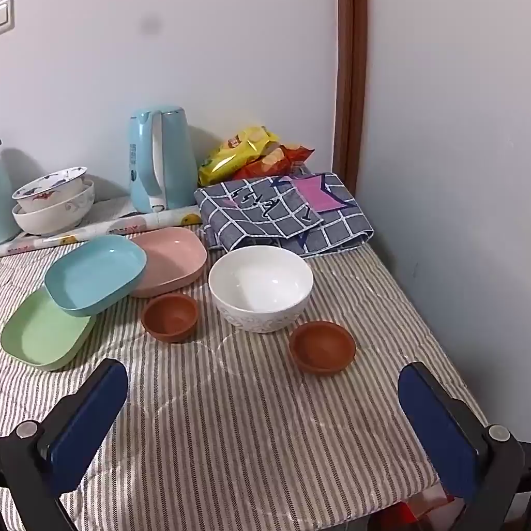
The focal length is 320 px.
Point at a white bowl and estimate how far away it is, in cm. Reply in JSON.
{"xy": [261, 286], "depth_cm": 41.8}
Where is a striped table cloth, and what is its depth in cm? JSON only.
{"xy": [226, 447], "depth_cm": 27.0}
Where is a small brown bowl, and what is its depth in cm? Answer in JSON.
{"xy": [169, 316], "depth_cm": 38.9}
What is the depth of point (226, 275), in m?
0.402
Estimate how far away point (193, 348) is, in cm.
36.4
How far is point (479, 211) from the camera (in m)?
0.394
